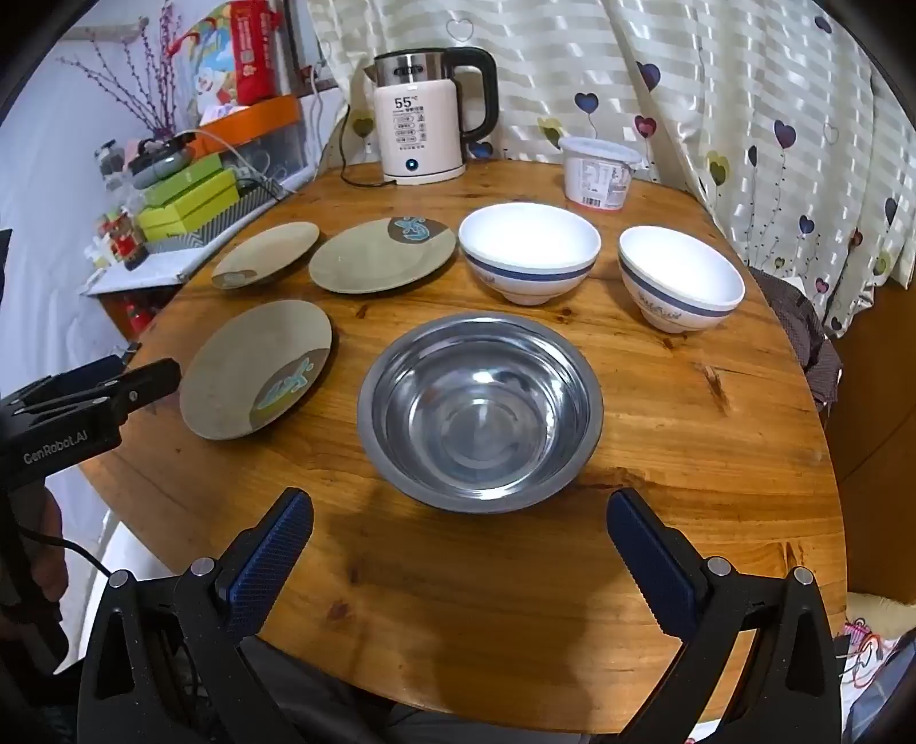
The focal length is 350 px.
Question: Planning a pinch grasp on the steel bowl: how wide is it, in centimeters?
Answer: 12.8

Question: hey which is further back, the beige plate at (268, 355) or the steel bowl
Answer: beige plate

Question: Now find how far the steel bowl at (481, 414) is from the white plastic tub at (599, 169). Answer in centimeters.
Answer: 36.7

